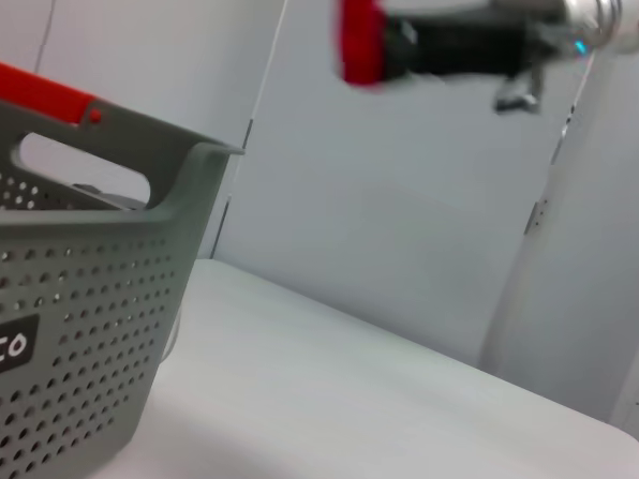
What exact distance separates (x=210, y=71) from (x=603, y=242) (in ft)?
1.738

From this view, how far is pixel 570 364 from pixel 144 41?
646 mm

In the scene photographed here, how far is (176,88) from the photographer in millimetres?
729

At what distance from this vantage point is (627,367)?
0.837m

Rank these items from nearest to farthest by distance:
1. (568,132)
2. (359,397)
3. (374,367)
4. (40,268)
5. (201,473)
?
(40,268) → (201,473) → (359,397) → (374,367) → (568,132)

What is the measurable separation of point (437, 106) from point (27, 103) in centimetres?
53.4

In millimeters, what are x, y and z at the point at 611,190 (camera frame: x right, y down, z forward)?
(363, -62, 820)

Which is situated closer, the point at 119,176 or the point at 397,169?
the point at 119,176

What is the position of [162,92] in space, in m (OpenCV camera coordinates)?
(-0.170, -0.159, 0.710)

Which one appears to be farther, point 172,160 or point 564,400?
point 564,400

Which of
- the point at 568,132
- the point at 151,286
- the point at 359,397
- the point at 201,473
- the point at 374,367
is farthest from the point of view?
the point at 568,132

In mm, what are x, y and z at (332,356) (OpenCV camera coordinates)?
(14, 124, 692)

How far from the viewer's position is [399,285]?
2.869ft

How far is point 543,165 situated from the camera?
0.820 m

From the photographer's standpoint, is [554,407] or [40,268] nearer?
[40,268]

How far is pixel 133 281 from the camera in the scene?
0.317 metres

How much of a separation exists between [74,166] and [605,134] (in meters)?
0.622

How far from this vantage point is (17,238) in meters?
0.233

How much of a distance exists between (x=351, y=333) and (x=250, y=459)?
0.365 meters

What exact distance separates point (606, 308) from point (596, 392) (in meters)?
0.111

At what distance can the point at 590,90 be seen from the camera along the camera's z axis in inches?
31.96

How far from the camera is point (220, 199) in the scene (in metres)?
0.910

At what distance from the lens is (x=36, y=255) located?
0.246 m
